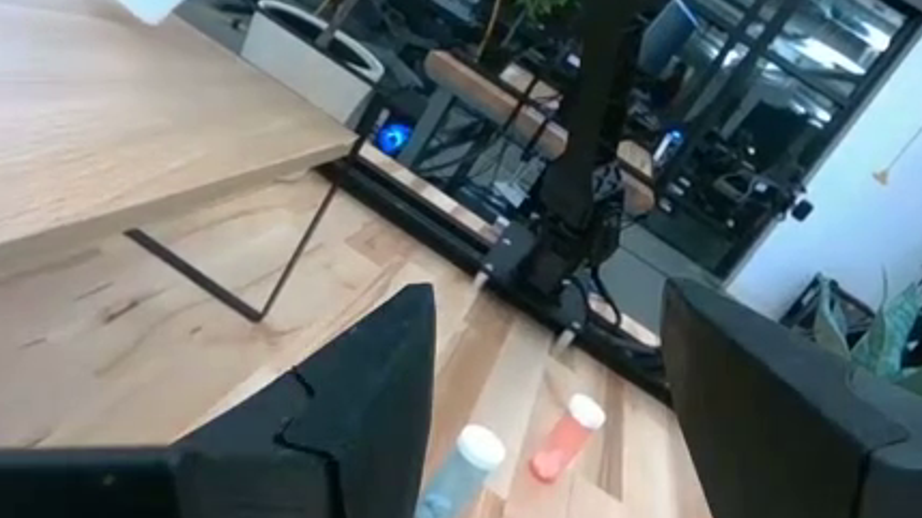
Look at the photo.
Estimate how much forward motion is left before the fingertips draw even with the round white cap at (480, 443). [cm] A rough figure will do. Something like 21 cm.
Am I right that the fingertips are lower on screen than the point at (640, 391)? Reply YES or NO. NO.
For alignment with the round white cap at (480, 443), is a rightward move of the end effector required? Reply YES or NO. NO
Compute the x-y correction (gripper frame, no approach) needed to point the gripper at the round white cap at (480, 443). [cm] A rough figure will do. It's 1 cm to the left and 20 cm down in the gripper's frame.
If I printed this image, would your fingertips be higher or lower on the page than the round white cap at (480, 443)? The fingertips are higher in the image.
